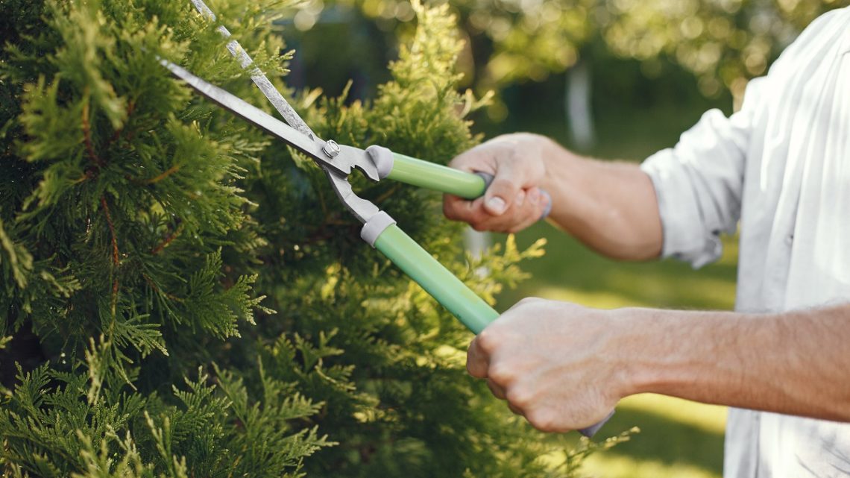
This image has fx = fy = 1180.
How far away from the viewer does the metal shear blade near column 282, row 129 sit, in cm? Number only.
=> 102.7
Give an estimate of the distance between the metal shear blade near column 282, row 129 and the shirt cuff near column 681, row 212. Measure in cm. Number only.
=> 54.4
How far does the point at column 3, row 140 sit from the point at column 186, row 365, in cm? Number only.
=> 29.7
